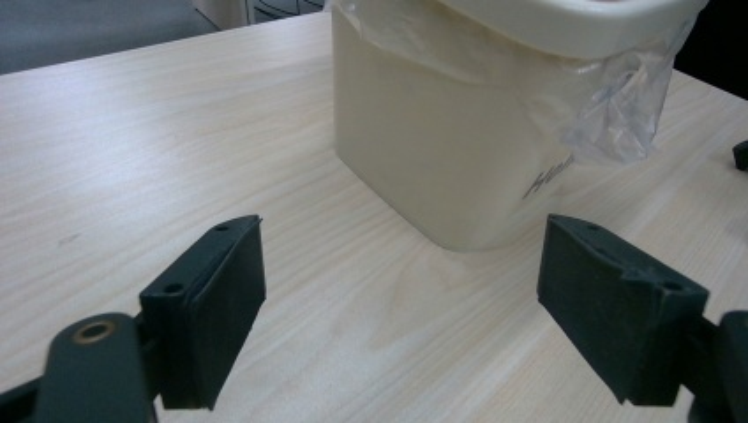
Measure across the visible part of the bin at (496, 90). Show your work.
True size ≈ 18.2 cm
Opposite edges: (336, 126), (655, 126)
Apparent size = 655 − 336 = 319 px
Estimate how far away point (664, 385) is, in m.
0.067
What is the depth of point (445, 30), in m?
0.156
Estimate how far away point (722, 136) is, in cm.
37.1
